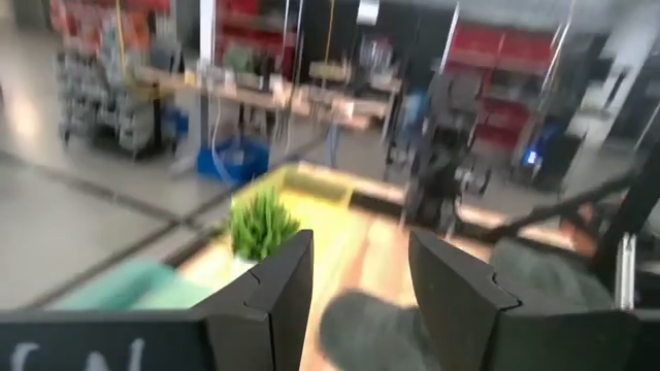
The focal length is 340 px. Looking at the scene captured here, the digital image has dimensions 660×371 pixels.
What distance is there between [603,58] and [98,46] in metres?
4.755

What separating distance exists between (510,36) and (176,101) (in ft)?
12.274

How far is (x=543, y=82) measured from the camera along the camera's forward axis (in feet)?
12.005

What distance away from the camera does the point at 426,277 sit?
0.089m

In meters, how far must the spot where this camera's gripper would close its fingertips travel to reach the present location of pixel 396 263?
0.562

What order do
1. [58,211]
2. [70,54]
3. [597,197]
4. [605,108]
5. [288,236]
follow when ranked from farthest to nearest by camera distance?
[605,108] > [70,54] > [58,211] > [597,197] > [288,236]

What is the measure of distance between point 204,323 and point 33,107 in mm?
5138

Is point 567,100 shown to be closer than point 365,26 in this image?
Yes

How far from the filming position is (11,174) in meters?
2.431

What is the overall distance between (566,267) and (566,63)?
3900mm

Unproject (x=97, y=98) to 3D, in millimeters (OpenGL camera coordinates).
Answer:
(-2056, 794, -2884)

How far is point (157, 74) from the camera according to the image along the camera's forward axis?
8.271 feet

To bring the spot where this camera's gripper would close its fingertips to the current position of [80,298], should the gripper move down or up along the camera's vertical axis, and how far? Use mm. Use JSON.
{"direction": "down", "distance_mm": 105}

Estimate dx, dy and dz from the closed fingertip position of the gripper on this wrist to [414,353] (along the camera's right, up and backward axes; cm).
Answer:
(8.7, -17.7, -28.6)

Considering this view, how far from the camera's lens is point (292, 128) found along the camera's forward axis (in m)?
4.178

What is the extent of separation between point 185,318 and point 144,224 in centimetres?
238.9

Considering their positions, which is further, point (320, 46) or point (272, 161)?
point (320, 46)

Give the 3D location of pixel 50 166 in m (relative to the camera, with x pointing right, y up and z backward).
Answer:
(-2.260, 0.183, -2.637)

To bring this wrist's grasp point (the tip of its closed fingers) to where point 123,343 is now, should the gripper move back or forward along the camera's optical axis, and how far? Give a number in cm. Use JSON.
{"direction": "back", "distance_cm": 7.4}

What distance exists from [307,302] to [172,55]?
2.942m

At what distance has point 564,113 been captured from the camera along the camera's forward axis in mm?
3626

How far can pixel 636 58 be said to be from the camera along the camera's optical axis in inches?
133.87

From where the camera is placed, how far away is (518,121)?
3788 millimetres

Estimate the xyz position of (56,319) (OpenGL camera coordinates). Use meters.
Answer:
(-0.029, -0.014, -0.035)

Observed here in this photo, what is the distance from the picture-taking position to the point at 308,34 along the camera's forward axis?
4.223 meters

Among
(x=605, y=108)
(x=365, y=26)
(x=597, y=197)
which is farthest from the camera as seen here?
(x=365, y=26)
